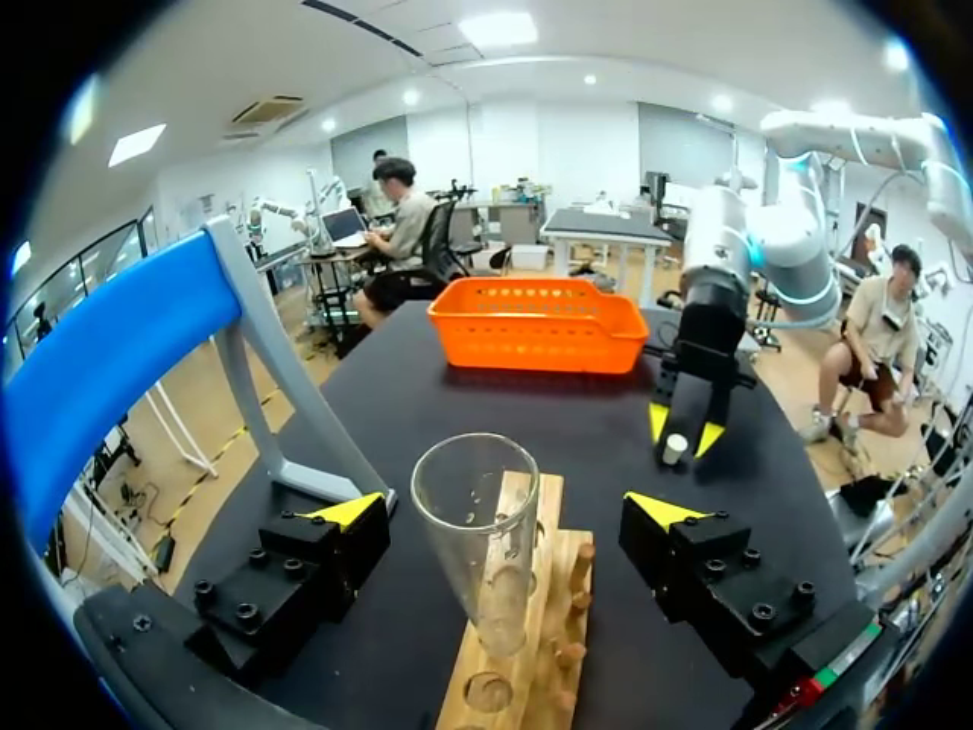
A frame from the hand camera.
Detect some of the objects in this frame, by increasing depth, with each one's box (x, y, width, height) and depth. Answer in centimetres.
- orange plastic basket: [429, 278, 220, 96], 38.7 cm
- black office chair: [380, 199, 90, 102], 160.5 cm
- laptop: [322, 208, 44, 40], 185.3 cm

